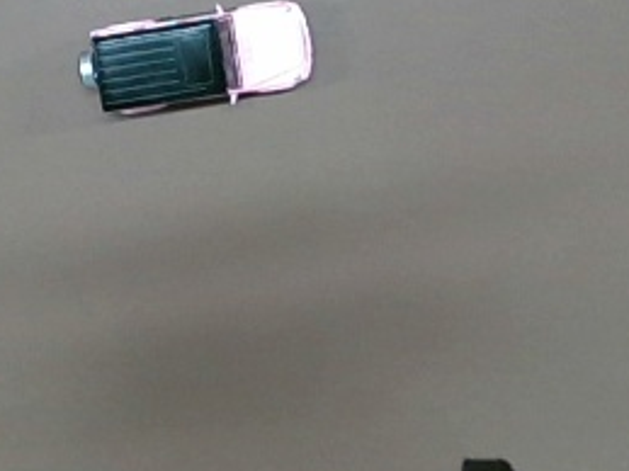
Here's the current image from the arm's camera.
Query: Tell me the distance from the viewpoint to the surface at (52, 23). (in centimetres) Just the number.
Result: 54.4
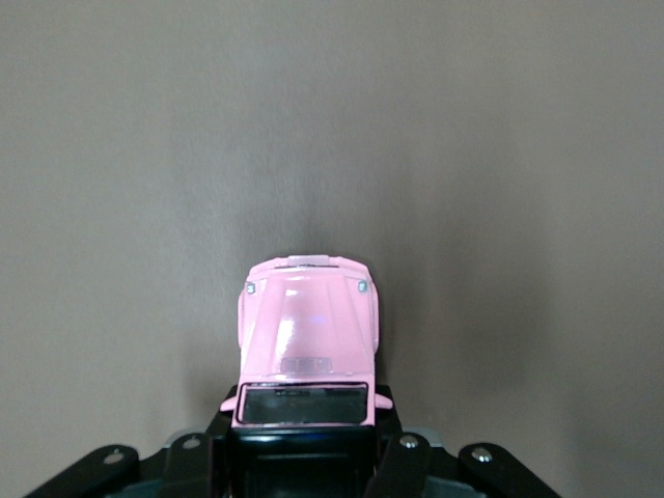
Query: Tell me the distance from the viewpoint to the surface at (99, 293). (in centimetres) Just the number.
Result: 16.8
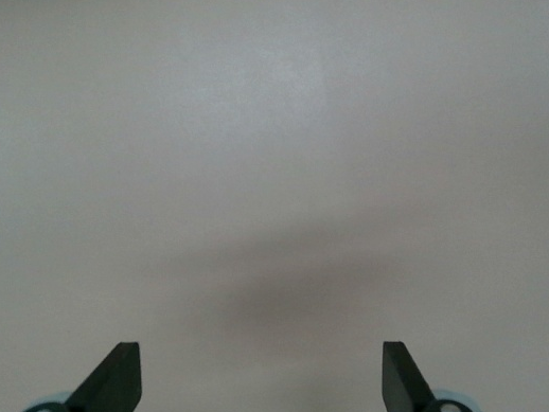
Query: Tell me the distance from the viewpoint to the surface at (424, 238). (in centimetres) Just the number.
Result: 60.9
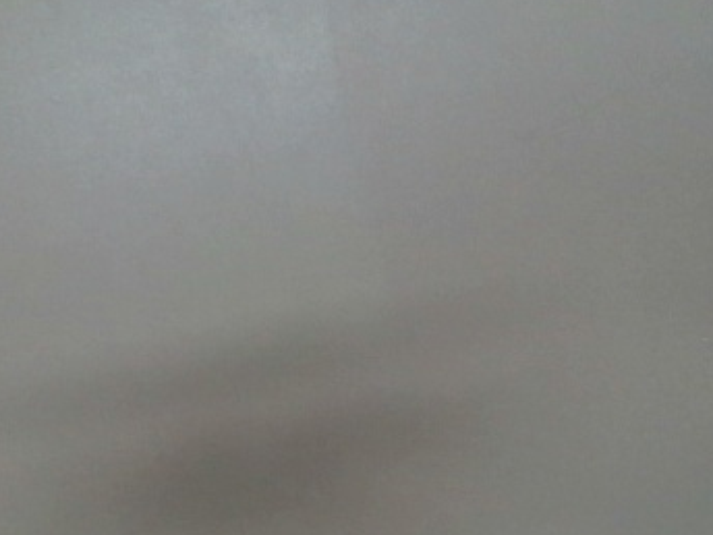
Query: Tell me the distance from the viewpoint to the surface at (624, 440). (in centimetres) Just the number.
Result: 64.8
